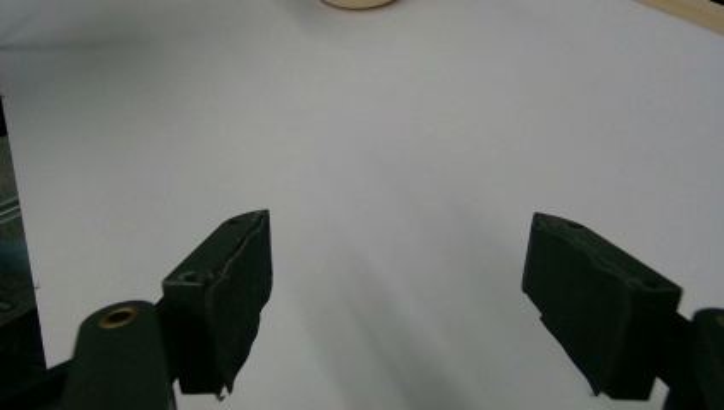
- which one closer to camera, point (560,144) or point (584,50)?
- Point (560,144)
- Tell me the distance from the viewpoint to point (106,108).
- About 11.6 inches
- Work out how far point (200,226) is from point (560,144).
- About 8.9 inches
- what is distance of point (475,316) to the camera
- About 7.0 inches
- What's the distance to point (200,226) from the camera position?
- About 8.7 inches
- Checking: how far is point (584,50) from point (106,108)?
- About 14.8 inches
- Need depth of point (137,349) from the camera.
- About 2.3 inches
